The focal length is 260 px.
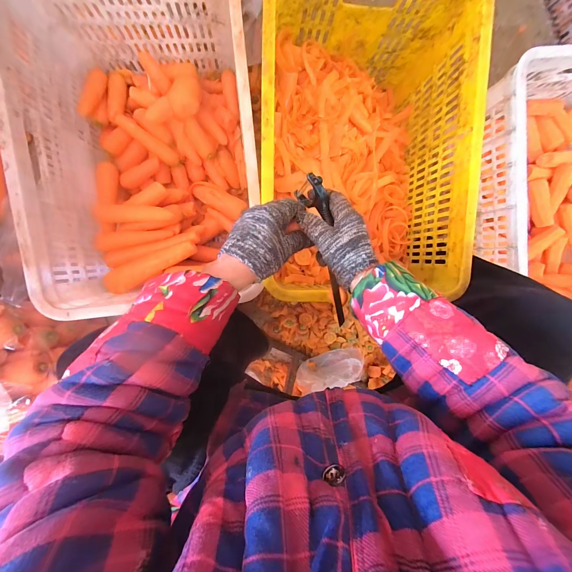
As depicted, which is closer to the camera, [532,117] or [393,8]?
[393,8]

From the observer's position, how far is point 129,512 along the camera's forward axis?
0.164 m

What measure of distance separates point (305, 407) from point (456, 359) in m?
0.151

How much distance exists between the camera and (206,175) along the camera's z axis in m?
0.649

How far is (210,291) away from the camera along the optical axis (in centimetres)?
26.4

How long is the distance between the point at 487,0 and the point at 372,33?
0.185 metres

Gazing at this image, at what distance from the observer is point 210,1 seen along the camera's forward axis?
451 mm

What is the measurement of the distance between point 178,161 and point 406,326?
1.979ft

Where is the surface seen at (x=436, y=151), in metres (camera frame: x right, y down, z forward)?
(0.300, -0.267, 0.524)

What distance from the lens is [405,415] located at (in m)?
0.225

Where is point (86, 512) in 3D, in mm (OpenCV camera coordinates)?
(-115, 130, 151)

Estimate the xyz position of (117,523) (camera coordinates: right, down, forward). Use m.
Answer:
(-0.099, 0.139, 0.155)

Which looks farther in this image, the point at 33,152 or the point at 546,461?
the point at 33,152

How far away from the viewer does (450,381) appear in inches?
9.85

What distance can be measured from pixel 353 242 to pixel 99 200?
0.547 metres

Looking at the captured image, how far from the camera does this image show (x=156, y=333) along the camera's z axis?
0.237m

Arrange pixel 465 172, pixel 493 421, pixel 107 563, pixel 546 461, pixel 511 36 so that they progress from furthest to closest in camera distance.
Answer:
pixel 511 36 → pixel 465 172 → pixel 493 421 → pixel 546 461 → pixel 107 563

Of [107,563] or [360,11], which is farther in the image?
[360,11]

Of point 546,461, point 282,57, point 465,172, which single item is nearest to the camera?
point 546,461

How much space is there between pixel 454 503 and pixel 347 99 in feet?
2.111

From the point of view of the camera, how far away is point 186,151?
0.604 m

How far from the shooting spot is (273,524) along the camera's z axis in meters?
0.141

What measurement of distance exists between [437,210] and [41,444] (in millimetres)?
637
